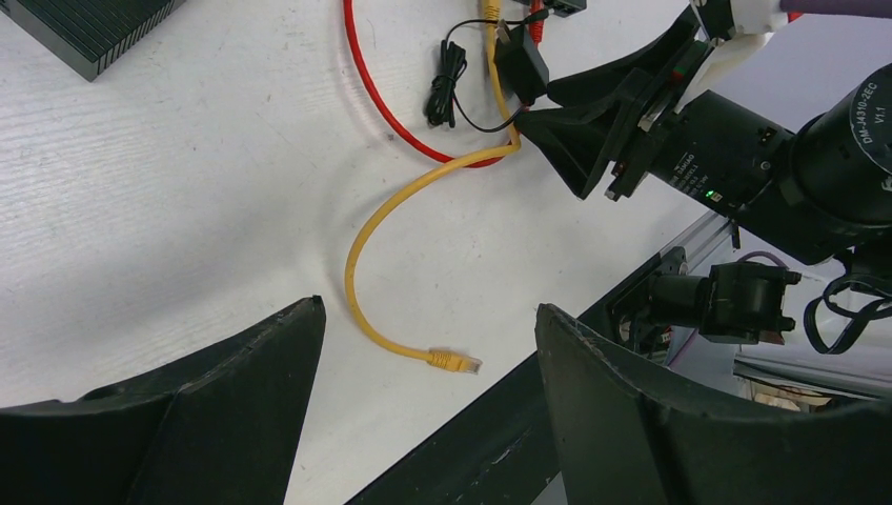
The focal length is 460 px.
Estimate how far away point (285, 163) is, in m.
0.27
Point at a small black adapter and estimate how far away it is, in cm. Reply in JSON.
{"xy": [522, 65], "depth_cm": 36.1}
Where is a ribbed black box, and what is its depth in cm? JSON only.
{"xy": [87, 31], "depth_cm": 18.9}
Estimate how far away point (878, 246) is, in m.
0.24
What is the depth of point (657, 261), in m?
0.58
